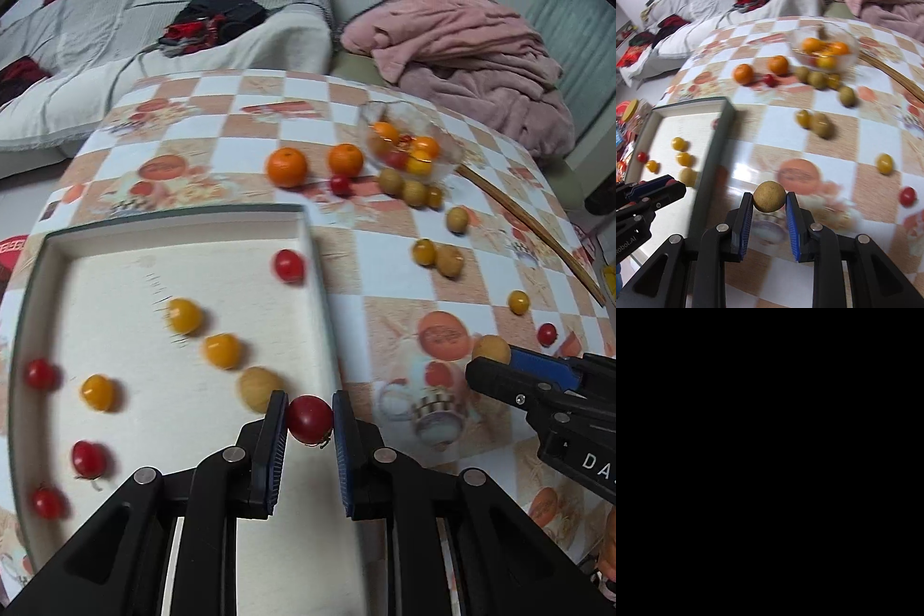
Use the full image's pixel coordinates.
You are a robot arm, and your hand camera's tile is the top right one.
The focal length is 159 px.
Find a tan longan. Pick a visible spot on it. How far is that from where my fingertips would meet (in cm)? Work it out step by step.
Where the fingertips would meet: at (769, 201), depth ≈ 12.9 cm
Tan longan: at (769, 197), depth ≈ 11.1 cm
Ahead = object depth - fingertip depth = 11.1 - 12.9 = -1.8 cm
Right of the fingertips ≈ 0.0 cm
Down from the fingertips ≈ -0.8 cm
Total distance = √(ahead² + right² + down²) = √((-1.8)² + 0.0² + (-0.8)²) = 2.0 cm
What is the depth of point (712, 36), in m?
0.404
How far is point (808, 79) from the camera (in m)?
0.215
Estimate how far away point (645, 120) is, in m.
0.488
